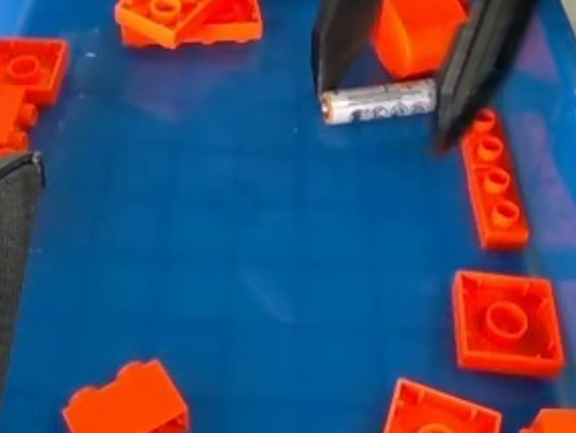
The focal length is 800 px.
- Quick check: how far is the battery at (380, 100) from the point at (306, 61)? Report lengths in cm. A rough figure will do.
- The straight-line distance between the battery at (380, 100) and the point at (306, 61) is 4 centimeters.
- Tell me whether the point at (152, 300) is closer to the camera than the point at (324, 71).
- Yes
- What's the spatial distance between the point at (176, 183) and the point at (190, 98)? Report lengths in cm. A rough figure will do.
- The distance separating the point at (176, 183) and the point at (190, 98) is roughly 4 centimeters.
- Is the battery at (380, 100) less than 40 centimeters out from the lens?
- Yes
